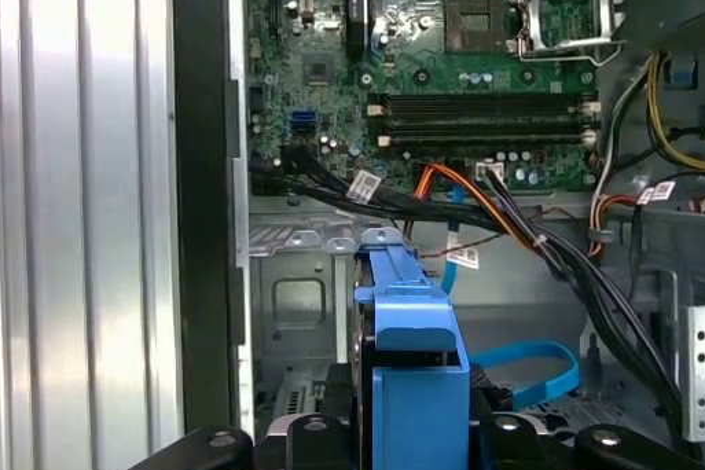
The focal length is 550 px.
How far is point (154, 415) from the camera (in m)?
0.386
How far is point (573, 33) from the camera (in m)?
0.384
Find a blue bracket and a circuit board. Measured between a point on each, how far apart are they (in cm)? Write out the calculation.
Blue bracket: at (419, 401), depth ≈ 11.7 cm
Circuit board: at (395, 85), depth ≈ 37.7 cm
Offset in the image plane ≈ 11.2 cm
Depth offset = 37.7 - 11.7 = 26.0 cm
Distance = √(offset in the image plane² + depth offset²) = √(11.2² + 26.0²) = 28.3 cm
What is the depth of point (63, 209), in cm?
38.3
